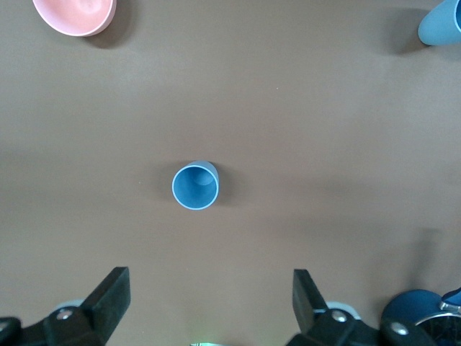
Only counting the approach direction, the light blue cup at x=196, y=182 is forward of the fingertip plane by forty-one centimetres.
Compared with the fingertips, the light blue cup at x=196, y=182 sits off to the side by six centimetres to the left.
